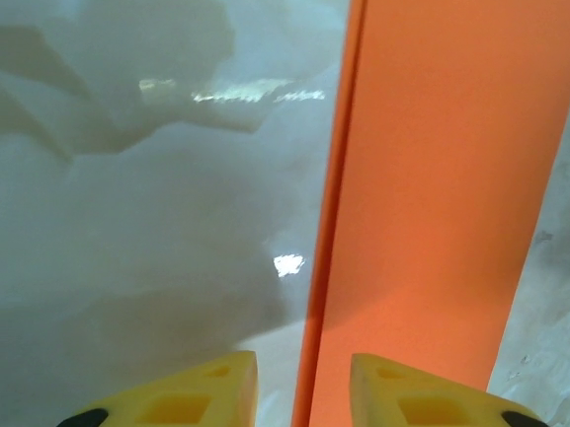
<question>Is the orange sheet at pixel (460, 75) rightward of where the gripper currently is?
A) Yes
B) No</question>
<answer>A)</answer>
<question>fingertips to the orange sheet at pixel (460, 75), forward component along the tool axis only?
A) 76 mm
B) 127 mm
C) 45 mm
D) 213 mm</question>
<answer>C)</answer>
